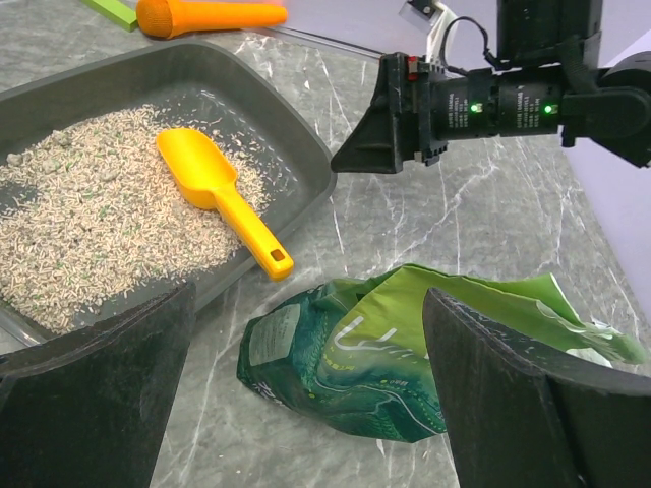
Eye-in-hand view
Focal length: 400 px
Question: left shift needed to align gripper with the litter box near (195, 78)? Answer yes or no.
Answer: Yes.

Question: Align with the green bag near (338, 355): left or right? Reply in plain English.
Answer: To line up with the green bag near (338, 355), the gripper must shift right.

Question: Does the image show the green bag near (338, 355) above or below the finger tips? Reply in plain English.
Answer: In the image, the green bag near (338, 355) is below the finger tips.

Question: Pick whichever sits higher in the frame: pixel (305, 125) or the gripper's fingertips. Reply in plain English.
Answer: Pixel (305, 125) is higher in the frame.

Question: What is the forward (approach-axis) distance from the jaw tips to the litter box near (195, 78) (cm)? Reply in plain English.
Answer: Measured along the approach axis, the fingertips are short of the litter box near (195, 78) by 39 cm.

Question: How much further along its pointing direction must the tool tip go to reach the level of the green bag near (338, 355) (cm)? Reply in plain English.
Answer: The green bag near (338, 355) lies ahead of the gripper tips, along the gripper axis, by 3 cm.

